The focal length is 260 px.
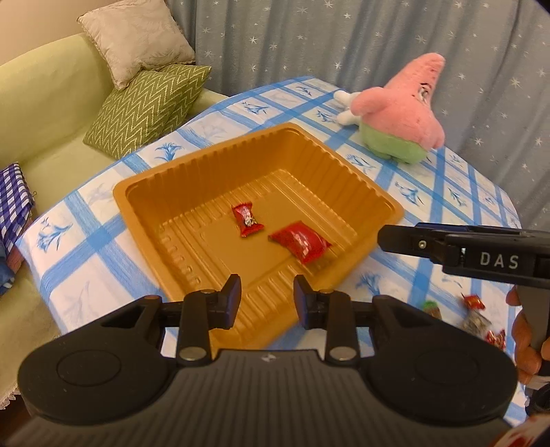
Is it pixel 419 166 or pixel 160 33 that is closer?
pixel 419 166

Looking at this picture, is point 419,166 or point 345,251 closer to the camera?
point 345,251

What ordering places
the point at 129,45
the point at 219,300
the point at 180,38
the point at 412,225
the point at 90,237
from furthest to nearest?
the point at 180,38 → the point at 129,45 → the point at 412,225 → the point at 90,237 → the point at 219,300

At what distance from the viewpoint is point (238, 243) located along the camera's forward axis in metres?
0.296

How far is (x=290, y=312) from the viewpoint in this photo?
18.7 centimetres

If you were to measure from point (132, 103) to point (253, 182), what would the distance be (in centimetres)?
70.6

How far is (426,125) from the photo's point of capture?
1.261 feet

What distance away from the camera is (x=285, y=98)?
0.574 m

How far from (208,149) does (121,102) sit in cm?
75.3

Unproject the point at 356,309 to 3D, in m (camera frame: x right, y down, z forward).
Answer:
(0.034, 0.036, 0.091)

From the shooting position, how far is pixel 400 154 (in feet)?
1.435

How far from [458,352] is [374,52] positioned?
32.71 inches

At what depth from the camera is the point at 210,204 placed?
1.068 ft

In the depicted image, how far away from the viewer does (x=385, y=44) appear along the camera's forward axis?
590 millimetres

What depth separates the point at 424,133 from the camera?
1.276 feet

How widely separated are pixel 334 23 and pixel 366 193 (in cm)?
66.0

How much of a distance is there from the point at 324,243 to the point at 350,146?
281 mm

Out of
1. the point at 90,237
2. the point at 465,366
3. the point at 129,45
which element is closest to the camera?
the point at 465,366

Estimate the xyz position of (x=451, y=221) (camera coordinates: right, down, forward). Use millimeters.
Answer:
(343, 7, 394)

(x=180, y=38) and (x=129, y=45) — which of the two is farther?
(x=180, y=38)

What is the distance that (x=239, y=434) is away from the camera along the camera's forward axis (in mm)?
35

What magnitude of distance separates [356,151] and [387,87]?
5.85 inches

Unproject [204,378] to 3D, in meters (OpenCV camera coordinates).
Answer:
(-0.015, 0.038, 0.050)
